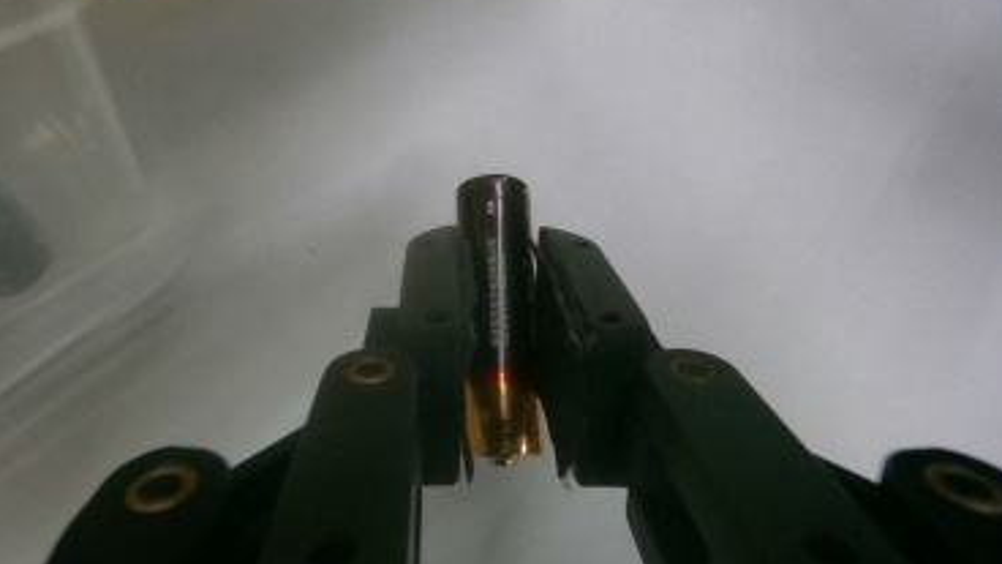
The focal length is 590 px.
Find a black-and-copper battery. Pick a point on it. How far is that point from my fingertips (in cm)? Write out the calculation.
Where the fingertips would meet: at (491, 282), depth ≈ 11.4 cm
Black-and-copper battery: at (502, 410), depth ≈ 9.2 cm
Ahead = object depth − fingertip depth = 9.2 − 11.4 = -2.2 cm
Right of the fingertips ≈ 0.0 cm
Down from the fingertips ≈ 1.8 cm
Distance = √(ahead² + right² + down²) = √((-2.2)² + 0.0² + 1.8²) = 2.8 cm
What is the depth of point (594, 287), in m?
0.084
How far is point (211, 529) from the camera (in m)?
0.053
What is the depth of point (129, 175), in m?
0.131
